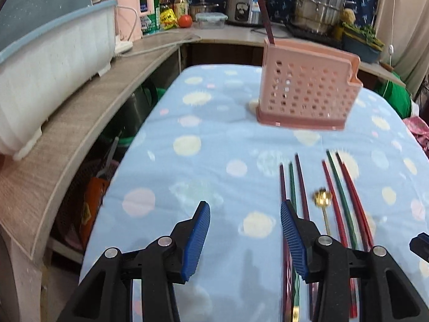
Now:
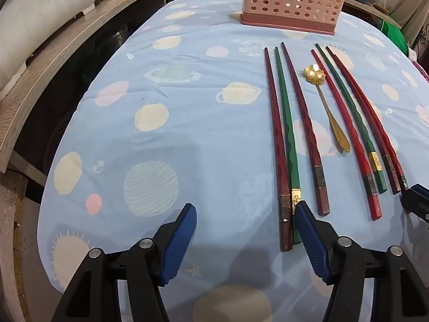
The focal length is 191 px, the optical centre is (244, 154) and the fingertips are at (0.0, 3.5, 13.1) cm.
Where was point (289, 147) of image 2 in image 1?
[294, 278]
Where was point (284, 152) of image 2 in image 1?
[290, 282]
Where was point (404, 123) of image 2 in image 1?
[396, 227]
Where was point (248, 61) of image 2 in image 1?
[265, 184]
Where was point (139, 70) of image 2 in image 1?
[163, 180]
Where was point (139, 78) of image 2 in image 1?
[164, 191]
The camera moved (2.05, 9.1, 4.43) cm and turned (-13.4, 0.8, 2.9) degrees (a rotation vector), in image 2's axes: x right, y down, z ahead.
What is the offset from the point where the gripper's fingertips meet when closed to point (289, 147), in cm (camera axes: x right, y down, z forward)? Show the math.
Same point in image 1: (294, 278)
Lens distortion: too large to triangulate
Depth ≈ 15.3 cm
Right of the camera = (x − centre x) × depth / focal length = (289 − 244) × 15.3 / 191 = 3.6 cm
Down from the camera = (y − centre y) × depth / focal length = (147 − 154) × 15.3 / 191 = -0.6 cm
From the fingertips = (right, down, depth) − fingertips = (3.6, -0.6, 15.3) − (0.0, 3.5, 13.1) = (3.6, -4.1, 2.2) cm
Would the fingertips close on that exact spot? no
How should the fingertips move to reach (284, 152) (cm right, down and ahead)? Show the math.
Same point in image 1: (290, 282)
Lens distortion: too large to triangulate
Depth ≈ 15.1 cm
Right of the camera = (x − centre x) × depth / focal length = (284 − 244) × 15.1 / 191 = 3.2 cm
Down from the camera = (y − centre y) × depth / focal length = (152 − 154) × 15.1 / 191 = -0.2 cm
From the fingertips = (right, down, depth) − fingertips = (3.2, -0.2, 15.1) − (0.0, 3.5, 13.1) = (3.2, -3.7, 2.0) cm
Would the fingertips close on that exact spot? no
